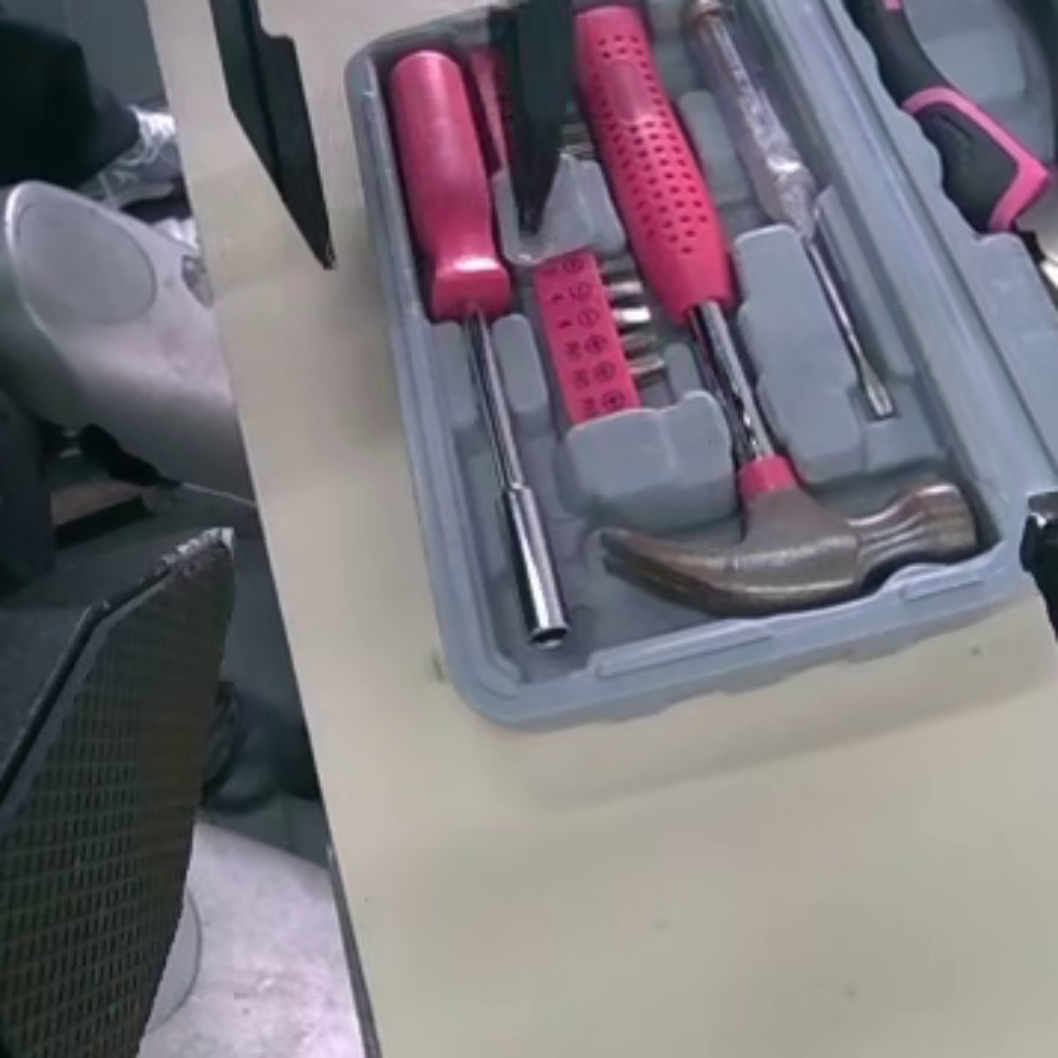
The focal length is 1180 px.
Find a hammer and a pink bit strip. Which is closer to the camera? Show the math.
Hammer: pixel (786, 549), depth ≈ 24.1 cm
Pink bit strip: pixel (564, 300), depth ≈ 27.9 cm
Depths: 24.1 < 27.9
Closer to the camera: hammer
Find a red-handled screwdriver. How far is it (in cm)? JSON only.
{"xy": [437, 164], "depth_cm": 29.9}
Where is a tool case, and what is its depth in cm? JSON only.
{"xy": [757, 638], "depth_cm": 22.9}
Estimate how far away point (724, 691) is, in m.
0.240
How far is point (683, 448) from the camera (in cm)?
25.6
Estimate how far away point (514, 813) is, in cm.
23.4
